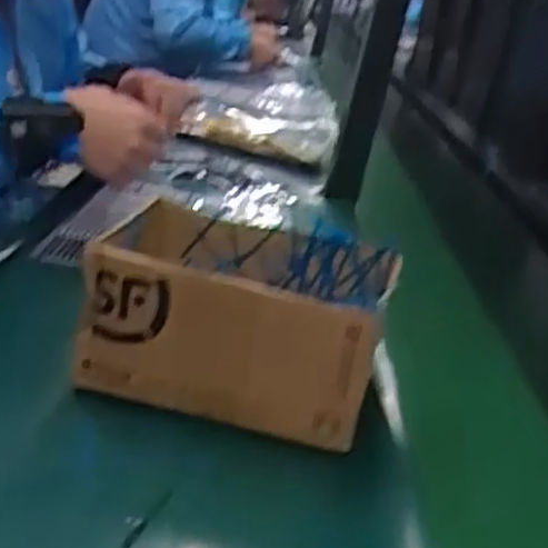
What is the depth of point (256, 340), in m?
0.558
